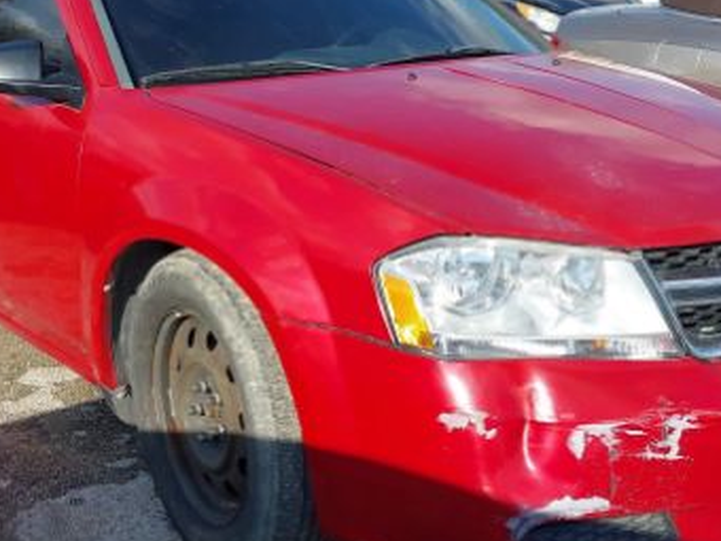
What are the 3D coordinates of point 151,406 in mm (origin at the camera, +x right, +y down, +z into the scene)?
(-527, 342, 2885)

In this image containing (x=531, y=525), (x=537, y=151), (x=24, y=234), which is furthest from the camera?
(x=24, y=234)

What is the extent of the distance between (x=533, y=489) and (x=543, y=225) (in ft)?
1.63

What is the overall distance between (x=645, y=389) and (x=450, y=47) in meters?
1.61

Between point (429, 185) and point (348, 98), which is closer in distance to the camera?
point (429, 185)

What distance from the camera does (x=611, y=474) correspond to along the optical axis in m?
2.10

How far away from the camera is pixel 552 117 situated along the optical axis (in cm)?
273

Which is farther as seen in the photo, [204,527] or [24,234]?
[24,234]

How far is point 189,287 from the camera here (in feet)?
8.32

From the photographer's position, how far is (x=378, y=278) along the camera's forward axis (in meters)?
2.18

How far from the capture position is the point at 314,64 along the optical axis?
3102 mm

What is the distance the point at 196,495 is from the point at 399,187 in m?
1.03

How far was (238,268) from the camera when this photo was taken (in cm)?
239

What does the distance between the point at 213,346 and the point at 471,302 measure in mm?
764

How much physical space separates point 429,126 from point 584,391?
79cm

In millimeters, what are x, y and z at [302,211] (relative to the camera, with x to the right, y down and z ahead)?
(-119, -121, 2312)

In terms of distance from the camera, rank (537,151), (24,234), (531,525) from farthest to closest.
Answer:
(24,234), (537,151), (531,525)

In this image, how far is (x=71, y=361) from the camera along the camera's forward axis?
10.7ft

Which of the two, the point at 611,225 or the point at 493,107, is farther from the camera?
the point at 493,107

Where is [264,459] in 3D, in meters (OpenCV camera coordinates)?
(-0.20, 0.40, 2.42)

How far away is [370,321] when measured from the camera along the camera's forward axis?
85.7 inches

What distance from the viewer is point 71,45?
3.09m

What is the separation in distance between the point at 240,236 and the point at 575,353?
29.5 inches
